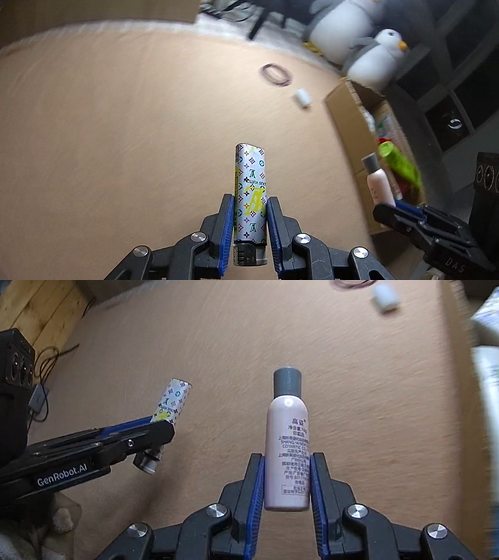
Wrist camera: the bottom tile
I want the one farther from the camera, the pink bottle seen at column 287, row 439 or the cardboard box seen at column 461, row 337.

cardboard box

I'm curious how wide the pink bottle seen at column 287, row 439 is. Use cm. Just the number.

1.9

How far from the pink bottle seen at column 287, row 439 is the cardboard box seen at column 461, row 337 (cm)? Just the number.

14.0

